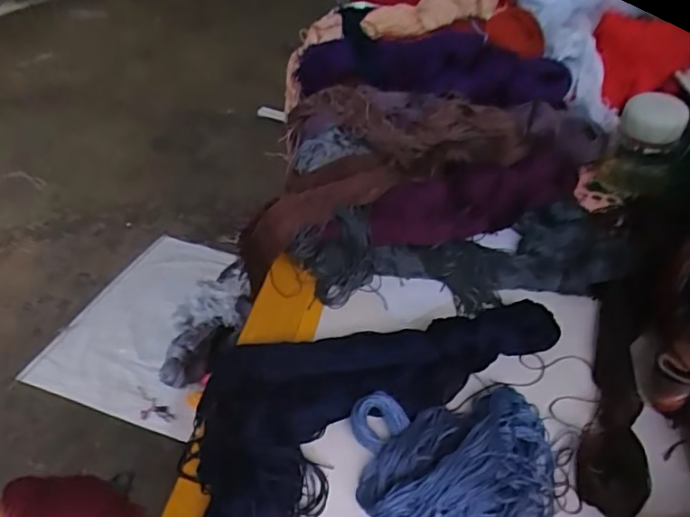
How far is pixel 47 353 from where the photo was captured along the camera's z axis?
4.317 ft

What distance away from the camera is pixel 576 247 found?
0.559m

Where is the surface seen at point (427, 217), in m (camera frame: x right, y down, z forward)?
(0.082, -0.041, 0.558)

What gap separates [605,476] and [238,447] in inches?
10.01

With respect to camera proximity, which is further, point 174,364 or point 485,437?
point 174,364

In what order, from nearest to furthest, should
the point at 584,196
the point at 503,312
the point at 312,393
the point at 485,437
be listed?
the point at 485,437 < the point at 312,393 < the point at 503,312 < the point at 584,196

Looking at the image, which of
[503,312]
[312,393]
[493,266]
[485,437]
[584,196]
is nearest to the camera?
[485,437]

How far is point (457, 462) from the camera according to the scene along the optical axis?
1.216 feet

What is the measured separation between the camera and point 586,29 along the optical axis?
0.790 m

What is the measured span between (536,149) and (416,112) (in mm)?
147

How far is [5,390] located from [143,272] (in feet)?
1.412

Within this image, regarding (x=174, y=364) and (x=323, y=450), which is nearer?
(x=323, y=450)

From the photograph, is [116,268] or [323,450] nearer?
[323,450]

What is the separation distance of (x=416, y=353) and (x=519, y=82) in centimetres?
40.8

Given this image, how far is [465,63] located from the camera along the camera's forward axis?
696mm

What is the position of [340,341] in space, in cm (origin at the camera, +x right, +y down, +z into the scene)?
(-0.4, 7.0, 47.9)

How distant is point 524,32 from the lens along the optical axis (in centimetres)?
71.8

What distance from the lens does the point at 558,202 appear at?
0.599 m

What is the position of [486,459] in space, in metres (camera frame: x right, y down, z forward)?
(0.094, 0.134, 0.377)

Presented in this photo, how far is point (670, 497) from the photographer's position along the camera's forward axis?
395 millimetres

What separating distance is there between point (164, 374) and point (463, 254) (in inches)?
32.69

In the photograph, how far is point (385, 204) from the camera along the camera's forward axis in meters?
0.565

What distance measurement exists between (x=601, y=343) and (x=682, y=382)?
81 millimetres
